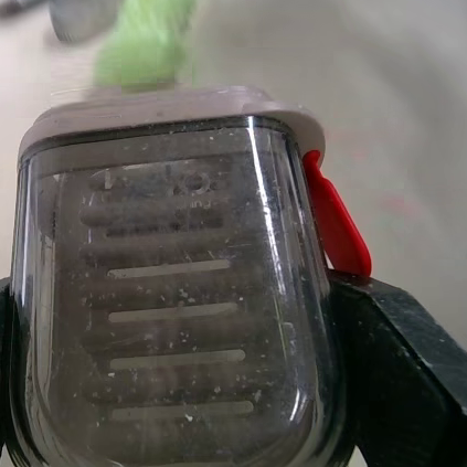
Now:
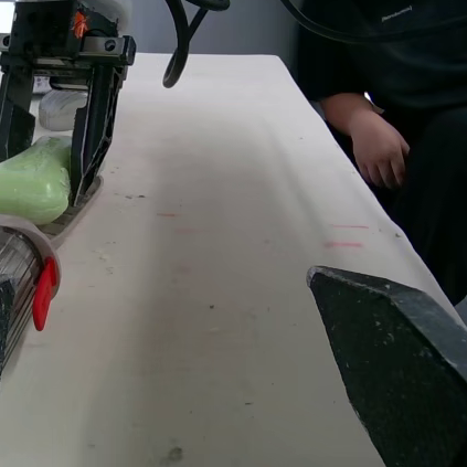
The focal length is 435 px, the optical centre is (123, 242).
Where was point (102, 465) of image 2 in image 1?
out of view
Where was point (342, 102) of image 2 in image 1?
out of view
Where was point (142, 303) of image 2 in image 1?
hidden
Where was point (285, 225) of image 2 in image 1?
out of view
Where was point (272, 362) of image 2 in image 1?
out of view
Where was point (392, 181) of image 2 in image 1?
out of view
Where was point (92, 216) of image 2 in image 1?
hidden
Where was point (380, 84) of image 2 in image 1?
out of view
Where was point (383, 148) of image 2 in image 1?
out of view
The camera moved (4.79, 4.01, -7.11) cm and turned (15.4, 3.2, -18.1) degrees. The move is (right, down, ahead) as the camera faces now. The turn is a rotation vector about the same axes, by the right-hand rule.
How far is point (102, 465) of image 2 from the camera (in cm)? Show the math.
In image 1: out of view, so can't triangulate
Estimated depth ≈ 13.4 cm
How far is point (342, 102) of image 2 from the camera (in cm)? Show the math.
In image 1: out of view, so can't triangulate
Estimated depth ≈ 93.6 cm
